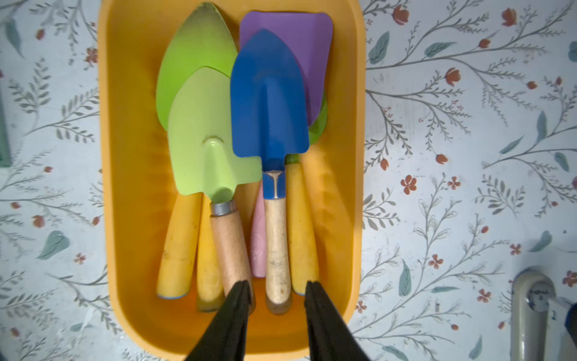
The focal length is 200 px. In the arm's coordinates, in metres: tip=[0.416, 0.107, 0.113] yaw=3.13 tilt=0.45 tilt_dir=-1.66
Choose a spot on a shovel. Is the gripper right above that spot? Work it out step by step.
Shovel: pixel (267, 85)
Going straight down, the gripper lands at: (277, 245)
Gap right in the picture ≈ -0.008 m
Gap up in the picture ≈ 0.113 m
Picture right, in the arm's axes = (cos(yaw), sin(yaw)) = (cos(3.13), sin(3.13)) = (-1.000, 0.012)
Picture up, in the arm's axes = (-sin(yaw), cos(yaw)) = (-0.012, -1.000)
Move = gap right × picture right + gap up × picture up = -0.008 × (-1.000, 0.012) + 0.113 × (-0.012, -1.000) = (0.007, -0.113) m
New position = tip + move = (0.416, 0.107) + (0.007, -0.113) = (0.423, -0.006) m
Distance to move = √(0.007² + (-0.113)²) = 0.113 m
Lined up (within 0.02 m)? 0.113 ≥ 0.02, so no
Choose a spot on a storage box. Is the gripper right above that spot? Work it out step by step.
Storage box: pixel (165, 325)
Going straight down, the gripper lands at: (277, 245)
Gap right in the picture ≈ -0.081 m
Gap up in the picture ≈ -0.052 m
Picture right, in the arm's axes = (cos(yaw), sin(yaw)) = (cos(3.13), sin(3.13)) = (-1.000, 0.012)
Picture up, in the arm's axes = (-sin(yaw), cos(yaw)) = (-0.012, -1.000)
Move = gap right × picture right + gap up × picture up = -0.081 × (-1.000, 0.012) + (-0.052) × (-0.012, -1.000) = (0.082, 0.051) m
New position = tip + move = (0.416, 0.107) + (0.082, 0.051) = (0.498, 0.158) m
Distance to move = √(0.082² + 0.051²) = 0.097 m
Lined up (within 0.02 m)? 0.097 ≥ 0.02, so no
